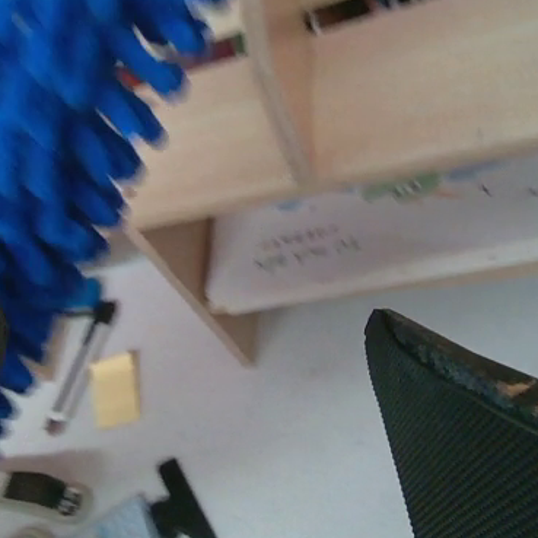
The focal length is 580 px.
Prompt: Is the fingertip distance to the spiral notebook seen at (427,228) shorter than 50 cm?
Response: yes

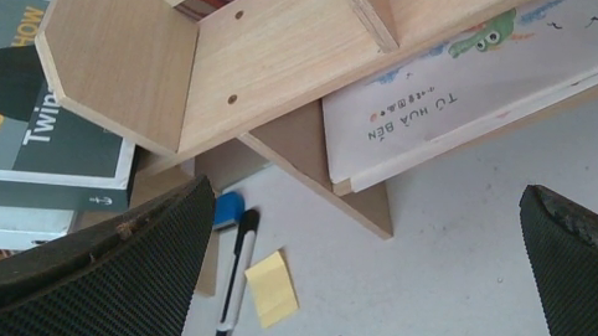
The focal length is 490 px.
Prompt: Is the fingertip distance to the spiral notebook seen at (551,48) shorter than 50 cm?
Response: yes

